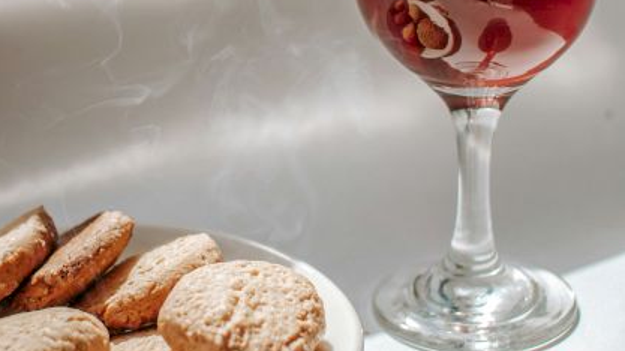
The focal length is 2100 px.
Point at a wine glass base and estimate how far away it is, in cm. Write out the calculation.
Pixel: (477, 311)
Edges: (375, 309), (577, 312)
Size in the image = √((577 - 375)² + (312 - 309)²) = 202 px
Real size ≈ 6.8 cm
Distance = focal length × real size / size in the image = 2100 × 6.8 / 202 = 70.7 cm
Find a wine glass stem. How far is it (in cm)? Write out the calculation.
Pixel: (474, 194)
Edges: (472, 275), (475, 108)
Size in the image = √((475 - 472)² + (275 - 108)²) = 167 px
Real size ≈ 5.7 cm
Distance = focal length × real size / size in the image = 2100 × 5.7 / 167 = 71.7 cm
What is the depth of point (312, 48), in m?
0.89
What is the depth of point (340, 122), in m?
0.86
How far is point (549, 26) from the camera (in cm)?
66.0
